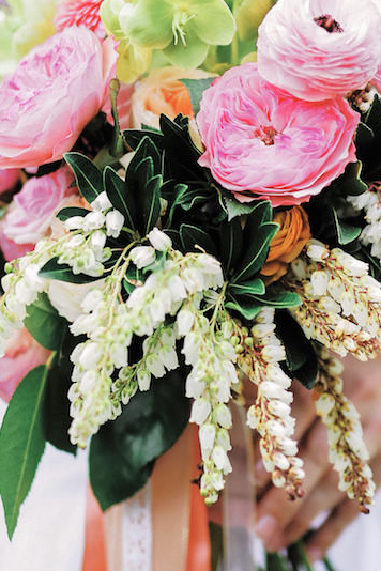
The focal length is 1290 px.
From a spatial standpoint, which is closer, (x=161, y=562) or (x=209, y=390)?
(x=209, y=390)

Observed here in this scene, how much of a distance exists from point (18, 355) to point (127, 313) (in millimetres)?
317

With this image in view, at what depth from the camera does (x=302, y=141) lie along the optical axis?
1.21 meters

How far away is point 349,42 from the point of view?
120 centimetres

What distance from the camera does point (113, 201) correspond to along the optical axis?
4.05ft

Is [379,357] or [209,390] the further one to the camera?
[379,357]

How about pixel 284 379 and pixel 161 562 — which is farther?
pixel 161 562

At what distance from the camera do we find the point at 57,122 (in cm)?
126

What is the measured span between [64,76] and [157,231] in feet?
0.62

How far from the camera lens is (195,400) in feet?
3.99

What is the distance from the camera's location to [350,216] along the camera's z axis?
131 centimetres

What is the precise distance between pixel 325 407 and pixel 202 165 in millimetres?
280

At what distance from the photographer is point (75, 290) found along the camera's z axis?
4.08 feet

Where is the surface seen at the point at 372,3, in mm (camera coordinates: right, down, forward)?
(181, -281, 1270)

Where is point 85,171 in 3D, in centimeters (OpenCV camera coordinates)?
(-10, -11, 126)

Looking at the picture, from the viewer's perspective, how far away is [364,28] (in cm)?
121

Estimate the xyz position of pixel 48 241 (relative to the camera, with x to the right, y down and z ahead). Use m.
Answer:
(-0.14, -0.04, 1.24)

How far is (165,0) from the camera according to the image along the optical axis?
1.26 meters

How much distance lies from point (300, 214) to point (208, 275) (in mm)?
115

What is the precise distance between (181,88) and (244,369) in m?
0.30

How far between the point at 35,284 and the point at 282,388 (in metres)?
0.25
